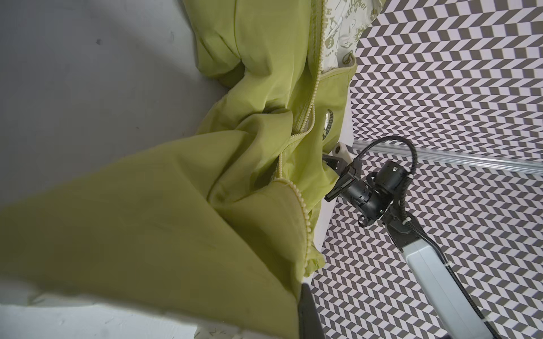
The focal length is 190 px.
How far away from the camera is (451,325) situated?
0.312 m

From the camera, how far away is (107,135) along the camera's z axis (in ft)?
0.438

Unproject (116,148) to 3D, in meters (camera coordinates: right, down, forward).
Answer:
(-0.126, -0.023, 0.139)

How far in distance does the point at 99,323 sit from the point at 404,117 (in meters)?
0.867

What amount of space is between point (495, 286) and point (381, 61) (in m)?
0.749

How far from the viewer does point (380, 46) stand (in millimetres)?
530

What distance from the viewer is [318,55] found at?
0.620ft

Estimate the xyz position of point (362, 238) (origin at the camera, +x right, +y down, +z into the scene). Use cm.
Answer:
(32.9, 23.5, 83.9)

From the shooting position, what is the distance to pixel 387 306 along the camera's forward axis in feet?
2.318

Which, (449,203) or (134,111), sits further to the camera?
(449,203)

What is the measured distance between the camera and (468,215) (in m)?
0.683

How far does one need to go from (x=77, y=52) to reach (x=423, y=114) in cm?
82.2

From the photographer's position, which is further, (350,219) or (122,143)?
(350,219)

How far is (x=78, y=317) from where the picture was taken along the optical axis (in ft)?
0.456

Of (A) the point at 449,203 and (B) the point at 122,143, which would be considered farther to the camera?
(A) the point at 449,203

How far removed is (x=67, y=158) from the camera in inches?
4.65

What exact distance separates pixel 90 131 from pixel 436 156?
0.976m

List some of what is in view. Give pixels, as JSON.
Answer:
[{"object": "zipper teeth", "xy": [317, 85]}]
